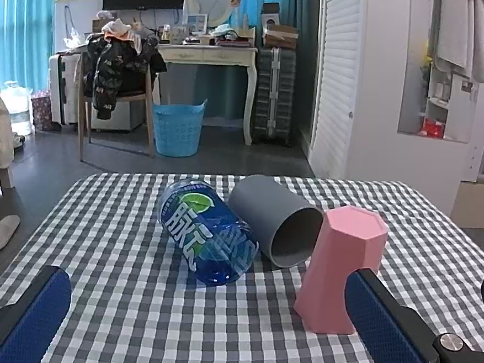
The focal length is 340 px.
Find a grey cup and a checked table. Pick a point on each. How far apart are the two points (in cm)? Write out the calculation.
Grey cup: pixel (275, 219), depth: about 32.0 cm
Checked table: pixel (175, 326), depth: about 25.8 cm
Difference in the image plane: about 12.2 cm
Depth difference = 32.0 - 25.8 = 6.2 cm
Total distance = sqrt(difference in the image plane^2 + depth difference^2) = sqrt(12.2^2 + 6.2^2) = 13.7 cm
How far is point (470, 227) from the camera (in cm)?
133.7
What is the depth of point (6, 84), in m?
2.983
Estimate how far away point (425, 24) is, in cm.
105.7
